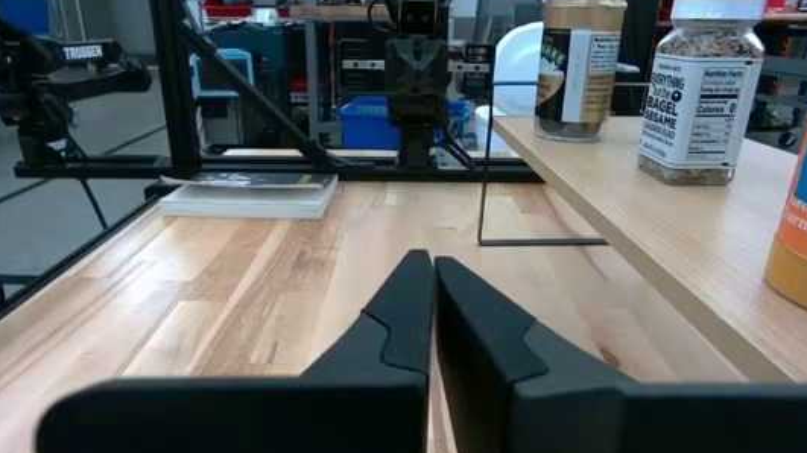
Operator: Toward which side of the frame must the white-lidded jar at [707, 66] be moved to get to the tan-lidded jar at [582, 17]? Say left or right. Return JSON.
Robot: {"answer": "left"}
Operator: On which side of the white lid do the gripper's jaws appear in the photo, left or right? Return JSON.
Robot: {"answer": "left"}
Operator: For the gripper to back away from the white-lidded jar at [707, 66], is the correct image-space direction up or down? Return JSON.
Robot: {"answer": "down"}
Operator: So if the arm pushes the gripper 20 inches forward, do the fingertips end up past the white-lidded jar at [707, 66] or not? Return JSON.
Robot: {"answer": true}
